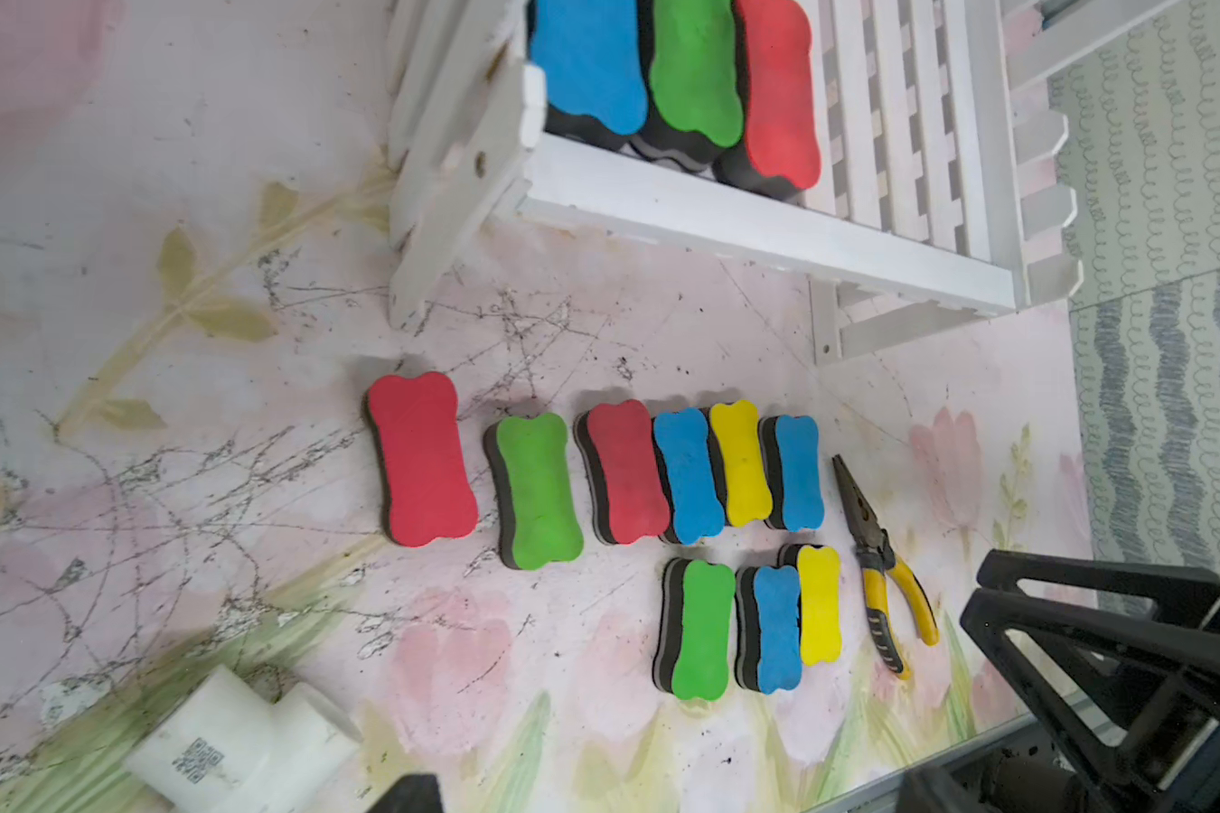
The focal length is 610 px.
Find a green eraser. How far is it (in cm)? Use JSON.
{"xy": [521, 443], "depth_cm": 29.4}
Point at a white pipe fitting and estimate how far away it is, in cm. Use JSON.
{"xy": [239, 760], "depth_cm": 21.1}
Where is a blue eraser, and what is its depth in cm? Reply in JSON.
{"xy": [678, 428], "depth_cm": 34.8}
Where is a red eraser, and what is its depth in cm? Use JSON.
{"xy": [413, 406], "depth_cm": 26.8}
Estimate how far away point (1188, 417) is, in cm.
65.2
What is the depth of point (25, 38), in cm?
22.4
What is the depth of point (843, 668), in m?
0.432
